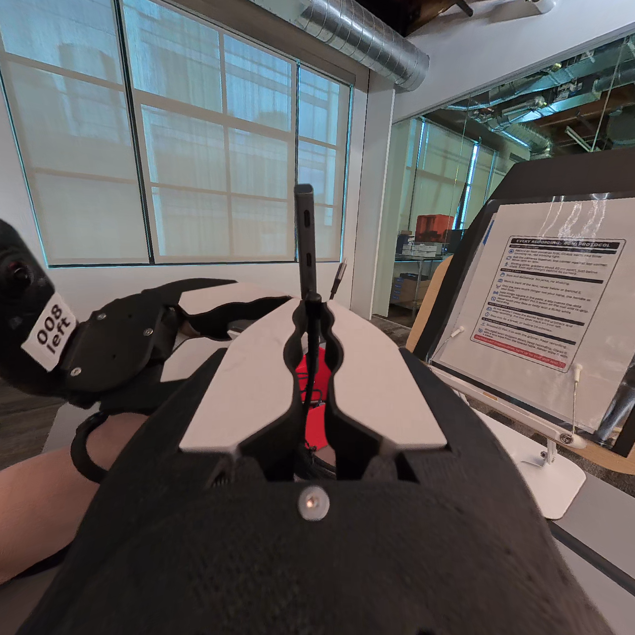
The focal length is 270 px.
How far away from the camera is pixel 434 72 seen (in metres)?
2.662

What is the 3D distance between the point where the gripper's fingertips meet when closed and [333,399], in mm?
76

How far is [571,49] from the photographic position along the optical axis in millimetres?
1882

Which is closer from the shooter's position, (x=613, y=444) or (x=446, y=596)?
(x=446, y=596)

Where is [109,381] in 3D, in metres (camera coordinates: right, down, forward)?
(-0.115, 0.036, 0.148)

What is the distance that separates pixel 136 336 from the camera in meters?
0.165

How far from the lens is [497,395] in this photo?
1.305 feet

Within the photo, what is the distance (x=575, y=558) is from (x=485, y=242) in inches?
17.34

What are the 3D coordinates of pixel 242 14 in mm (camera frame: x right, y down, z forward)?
(-647, -2631, 2310)

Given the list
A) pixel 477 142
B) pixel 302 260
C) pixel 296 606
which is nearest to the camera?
pixel 296 606

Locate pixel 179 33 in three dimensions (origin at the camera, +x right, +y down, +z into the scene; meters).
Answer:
(-1.148, -2.357, 2.209)

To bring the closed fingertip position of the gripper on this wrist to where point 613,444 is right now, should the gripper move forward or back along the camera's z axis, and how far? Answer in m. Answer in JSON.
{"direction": "forward", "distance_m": 0.157}

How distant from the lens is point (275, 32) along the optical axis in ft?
8.173

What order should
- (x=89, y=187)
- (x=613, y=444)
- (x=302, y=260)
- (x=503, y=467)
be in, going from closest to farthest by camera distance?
(x=503, y=467), (x=302, y=260), (x=613, y=444), (x=89, y=187)

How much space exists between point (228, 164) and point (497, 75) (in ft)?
8.204

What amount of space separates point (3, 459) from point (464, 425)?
2.075 metres

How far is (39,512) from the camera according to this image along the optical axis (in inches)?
8.83

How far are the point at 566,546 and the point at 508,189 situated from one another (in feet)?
1.799

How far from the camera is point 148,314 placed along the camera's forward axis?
0.175 m

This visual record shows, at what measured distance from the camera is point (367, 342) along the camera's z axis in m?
0.097

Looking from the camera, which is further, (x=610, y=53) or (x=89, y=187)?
(x=610, y=53)

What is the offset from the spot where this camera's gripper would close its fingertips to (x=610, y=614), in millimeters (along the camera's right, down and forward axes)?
(304, 314, 131)

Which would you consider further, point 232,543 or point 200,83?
point 200,83

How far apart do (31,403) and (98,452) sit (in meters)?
2.265

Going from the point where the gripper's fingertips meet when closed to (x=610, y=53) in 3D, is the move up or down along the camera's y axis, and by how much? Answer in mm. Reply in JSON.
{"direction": "up", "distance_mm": 2295}

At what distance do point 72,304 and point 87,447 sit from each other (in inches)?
108.60

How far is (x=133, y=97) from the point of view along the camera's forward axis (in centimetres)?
215.8
